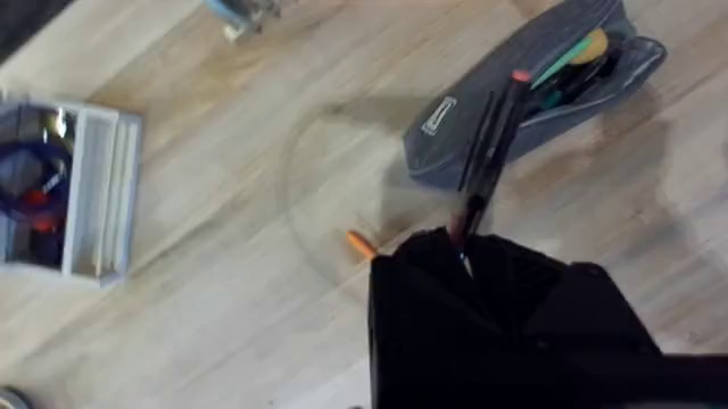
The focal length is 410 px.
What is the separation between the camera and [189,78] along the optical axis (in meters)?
0.448

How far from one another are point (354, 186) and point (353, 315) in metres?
0.143

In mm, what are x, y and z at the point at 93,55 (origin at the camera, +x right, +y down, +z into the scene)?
(-293, -169, 454)

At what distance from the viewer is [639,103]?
1.354 feet

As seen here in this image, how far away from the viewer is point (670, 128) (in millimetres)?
413

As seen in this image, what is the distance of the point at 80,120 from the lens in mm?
419

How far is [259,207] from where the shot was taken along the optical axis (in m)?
0.458

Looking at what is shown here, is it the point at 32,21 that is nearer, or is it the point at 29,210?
the point at 29,210

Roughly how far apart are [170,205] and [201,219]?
1.57 inches

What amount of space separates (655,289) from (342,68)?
0.399 metres

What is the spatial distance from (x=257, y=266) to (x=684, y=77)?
47.9 centimetres

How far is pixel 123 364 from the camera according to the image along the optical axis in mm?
493

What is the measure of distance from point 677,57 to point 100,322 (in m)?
0.684

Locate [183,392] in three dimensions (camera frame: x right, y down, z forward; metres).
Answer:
(-0.209, 0.218, 0.490)

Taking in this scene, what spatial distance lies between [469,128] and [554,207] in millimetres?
155

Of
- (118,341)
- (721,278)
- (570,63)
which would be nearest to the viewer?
(570,63)

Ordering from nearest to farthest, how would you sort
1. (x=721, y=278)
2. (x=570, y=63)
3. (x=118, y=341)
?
(x=570, y=63)
(x=721, y=278)
(x=118, y=341)

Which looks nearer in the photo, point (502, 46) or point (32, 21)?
point (502, 46)

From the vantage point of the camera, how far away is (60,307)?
1.614 ft

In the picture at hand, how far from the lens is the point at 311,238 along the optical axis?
0.456 meters

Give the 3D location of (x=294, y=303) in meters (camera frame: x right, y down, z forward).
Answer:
(-0.075, 0.107, 0.466)

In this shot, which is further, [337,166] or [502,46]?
[337,166]

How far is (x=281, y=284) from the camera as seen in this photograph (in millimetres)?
465
